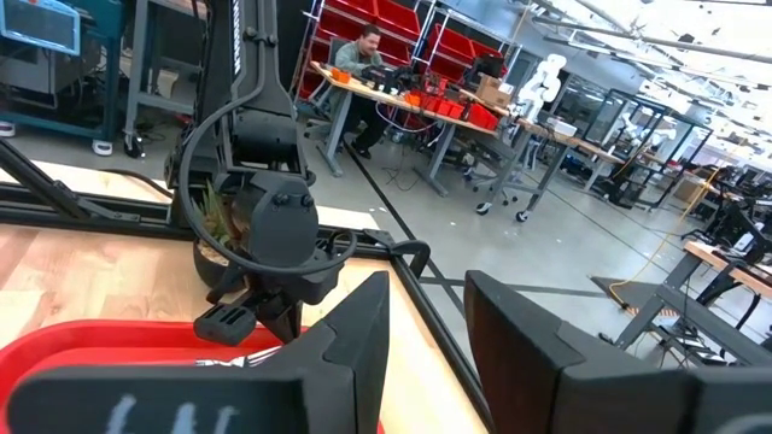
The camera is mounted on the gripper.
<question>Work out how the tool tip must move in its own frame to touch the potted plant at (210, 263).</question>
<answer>235 millimetres to the left, 169 millimetres down, 344 millimetres forward</answer>
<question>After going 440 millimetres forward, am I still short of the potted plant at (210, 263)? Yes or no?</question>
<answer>no</answer>
